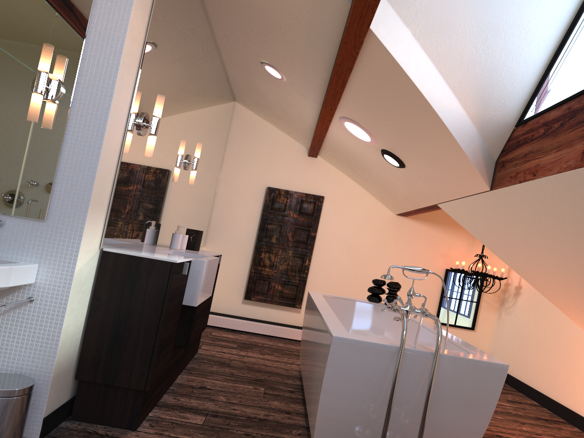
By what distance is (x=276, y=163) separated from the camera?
5705mm

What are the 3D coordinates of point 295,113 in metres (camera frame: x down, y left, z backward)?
(-1.16, -0.03, -4.66)

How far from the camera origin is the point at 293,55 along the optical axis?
332cm

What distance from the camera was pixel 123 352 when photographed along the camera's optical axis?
245cm

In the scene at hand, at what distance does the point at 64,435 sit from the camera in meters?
2.30

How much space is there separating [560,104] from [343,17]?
114 cm

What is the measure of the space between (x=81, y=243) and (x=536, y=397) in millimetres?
4156

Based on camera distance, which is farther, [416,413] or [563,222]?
[563,222]

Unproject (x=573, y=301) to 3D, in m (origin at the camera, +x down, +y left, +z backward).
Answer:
(0.35, -1.57, -2.82)

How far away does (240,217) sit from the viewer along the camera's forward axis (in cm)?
568

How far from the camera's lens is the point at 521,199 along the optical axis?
2.80 metres

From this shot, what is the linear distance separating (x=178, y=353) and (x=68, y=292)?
1.22 meters

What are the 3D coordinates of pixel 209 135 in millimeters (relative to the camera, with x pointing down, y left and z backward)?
(-936, 748, -4556)

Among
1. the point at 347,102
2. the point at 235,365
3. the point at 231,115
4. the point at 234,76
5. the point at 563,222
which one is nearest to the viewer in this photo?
the point at 563,222

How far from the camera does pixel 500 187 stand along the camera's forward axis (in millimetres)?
2989

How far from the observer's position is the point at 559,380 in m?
4.30

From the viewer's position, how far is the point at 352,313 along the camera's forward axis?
429cm

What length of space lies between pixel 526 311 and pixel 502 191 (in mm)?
2580

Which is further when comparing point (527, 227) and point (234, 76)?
point (234, 76)

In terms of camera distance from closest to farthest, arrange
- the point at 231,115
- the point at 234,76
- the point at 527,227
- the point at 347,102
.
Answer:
1. the point at 527,227
2. the point at 347,102
3. the point at 234,76
4. the point at 231,115

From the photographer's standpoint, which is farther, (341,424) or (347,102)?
(347,102)

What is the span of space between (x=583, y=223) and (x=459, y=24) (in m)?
1.14

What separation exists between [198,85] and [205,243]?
2.27m
